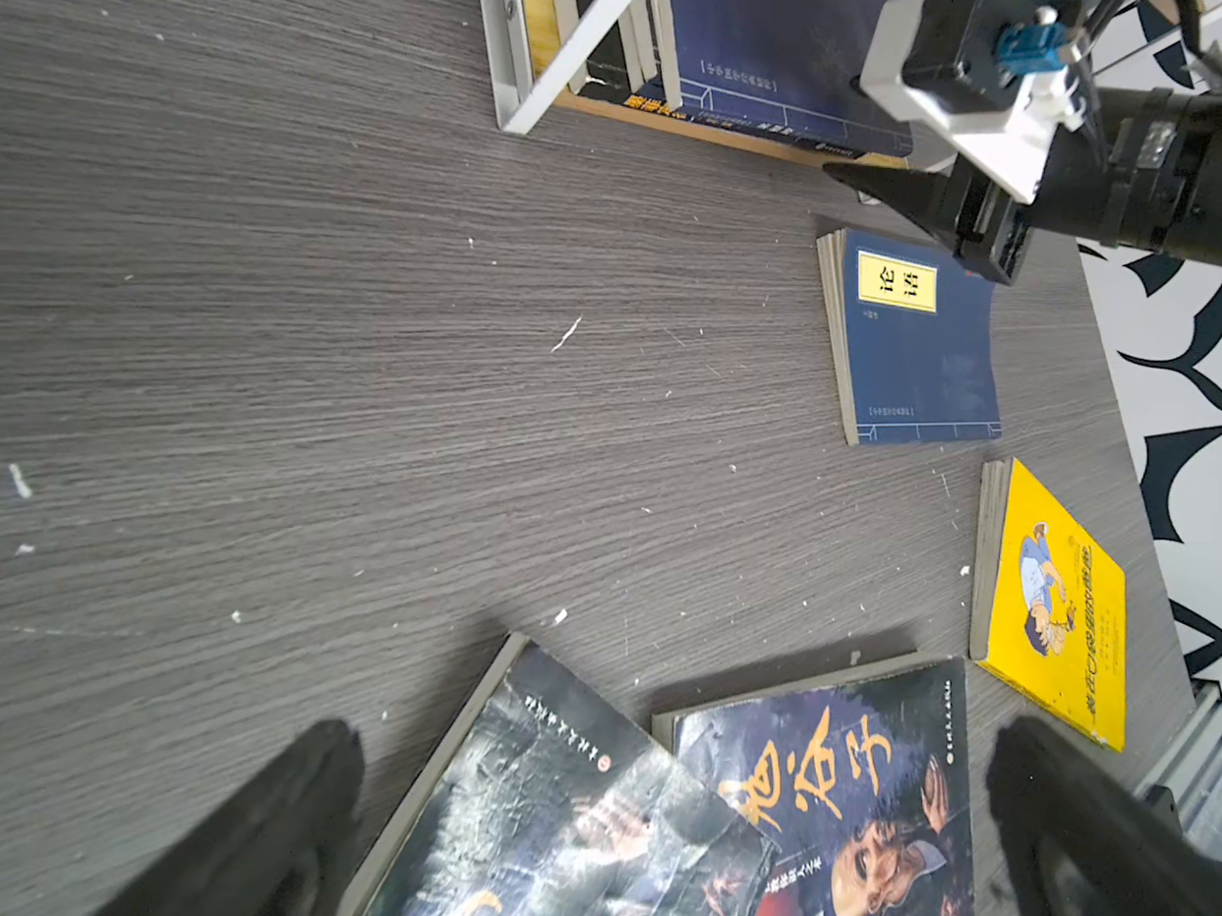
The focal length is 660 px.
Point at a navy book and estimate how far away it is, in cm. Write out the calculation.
Pixel: (907, 309)
Edges: (904, 242), (915, 440)
Size in the image = sqrt((915 - 904)^2 + (440 - 242)^2) = 198 px
True size ≈ 13.0 cm
Distance = focal length * true size / size in the image = 660 * 13.0 / 198 = 43.3 cm
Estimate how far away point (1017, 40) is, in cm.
20.6
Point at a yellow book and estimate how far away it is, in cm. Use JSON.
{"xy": [1052, 588], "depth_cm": 51.1}
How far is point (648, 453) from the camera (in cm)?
32.1
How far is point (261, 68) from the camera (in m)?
0.248
